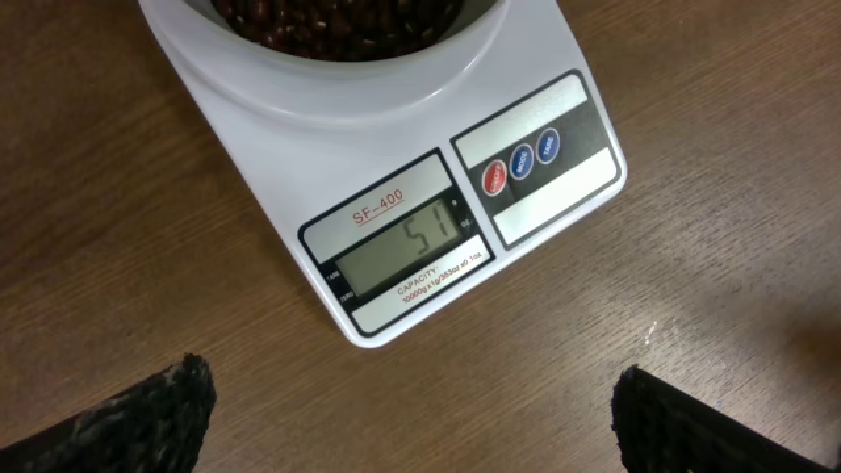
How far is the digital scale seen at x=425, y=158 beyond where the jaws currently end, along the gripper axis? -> I'd say 103mm.
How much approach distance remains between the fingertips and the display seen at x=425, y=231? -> Approximately 93mm.
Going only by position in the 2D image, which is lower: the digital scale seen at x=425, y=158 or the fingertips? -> In the 2D image, the fingertips appear lower than the digital scale seen at x=425, y=158.
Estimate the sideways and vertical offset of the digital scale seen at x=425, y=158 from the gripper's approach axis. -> You'd move 2mm to the right and 24mm up.
